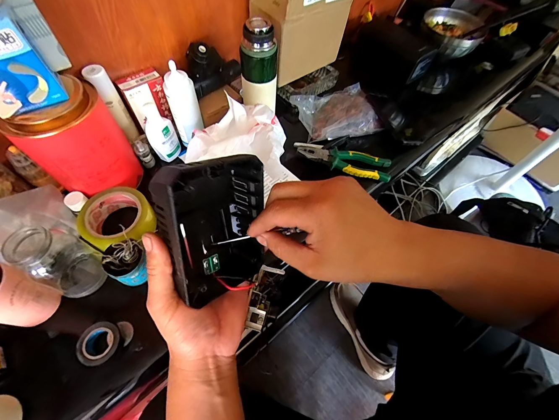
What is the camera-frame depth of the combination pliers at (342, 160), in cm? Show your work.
Edge pixels: (293, 146), (390, 165)
True size across the view: about 20.5 cm
Size in pixels = sqrt((390 - 293)^2 + (165 - 146)^2) = 99 px
Focal length: about 260 px
Distance from the camera = focal length * true size / size in pixels = 260 * 20.5 / 99 = 53.8 cm
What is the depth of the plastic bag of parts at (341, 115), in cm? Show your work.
Edge pixels: (289, 100), (381, 128)
True size across the view: about 21.5 cm
Size in pixels = sqrt((381 - 289)^2 + (128 - 100)^2) = 96 px
Distance from the camera = focal length * true size / size in pixels = 260 * 21.5 / 96 = 58.2 cm
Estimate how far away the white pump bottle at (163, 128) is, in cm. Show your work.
Edge pixels: (147, 102), (171, 162)
True size across the view: about 12.1 cm
Size in pixels = sqrt((171 - 147)^2 + (162 - 102)^2) = 65 px
Distance from the camera = focal length * true size / size in pixels = 260 * 12.1 / 65 = 48.4 cm
